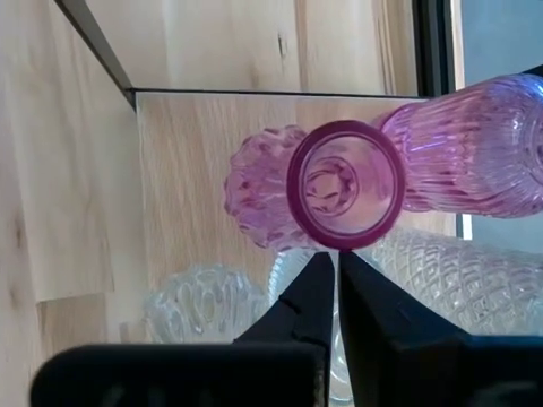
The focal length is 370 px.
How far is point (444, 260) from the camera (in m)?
0.18
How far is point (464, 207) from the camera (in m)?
0.16
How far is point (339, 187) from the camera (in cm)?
10.6
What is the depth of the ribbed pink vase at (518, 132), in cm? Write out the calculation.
Real span ≈ 5.6 cm
Edges: (502, 77), (541, 210)
Apparent span = √((541 - 502)² + (210 - 77)²) = 139 px
Distance from the camera = focal length × real span / apparent span = 370 × 5.6 / 139 = 14.9 cm
